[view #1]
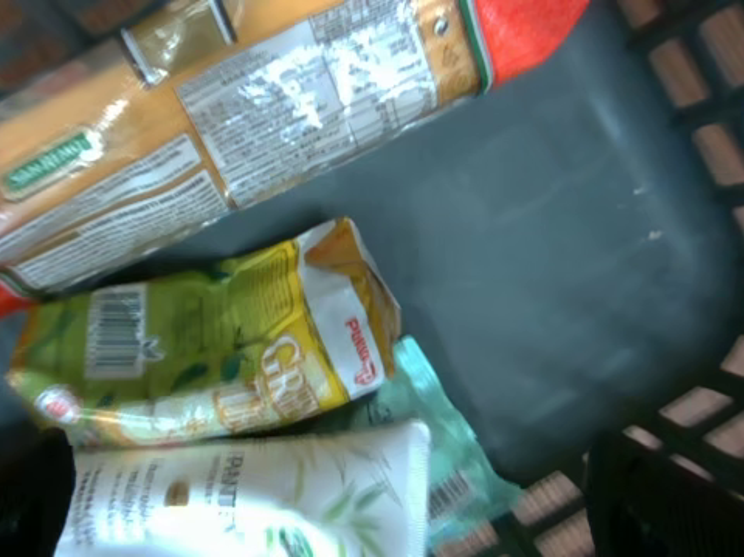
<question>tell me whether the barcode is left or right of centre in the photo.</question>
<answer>left</answer>
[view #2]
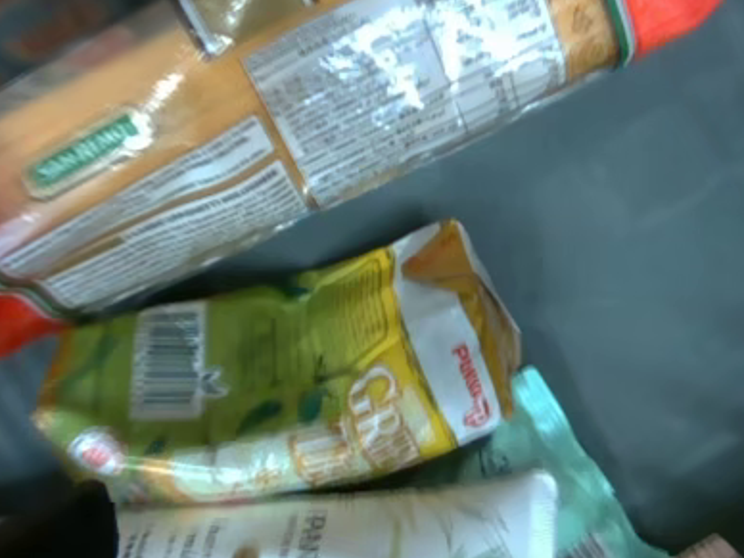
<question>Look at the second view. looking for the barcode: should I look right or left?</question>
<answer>left</answer>
